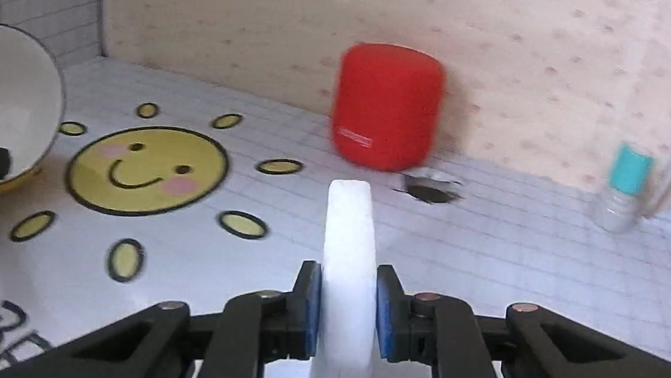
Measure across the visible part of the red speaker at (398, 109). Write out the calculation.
Physical size: about 8.0 cm
Opposite edges: (333, 98), (439, 117)
Size in pixels = sqrt((439 - 333)^2 + (117 - 98)^2) = 108 px
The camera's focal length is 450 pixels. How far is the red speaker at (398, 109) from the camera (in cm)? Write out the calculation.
Depth = focal length * physical size / size in pixels = 450 * 8.0 / 108 = 33.3 cm
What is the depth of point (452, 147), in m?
0.38
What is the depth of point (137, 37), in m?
0.46
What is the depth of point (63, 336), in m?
0.16
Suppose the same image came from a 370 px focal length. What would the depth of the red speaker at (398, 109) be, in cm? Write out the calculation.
Depth = focal length * physical size / size in pixels = 370 * 8.0 / 108 = 27.4 cm
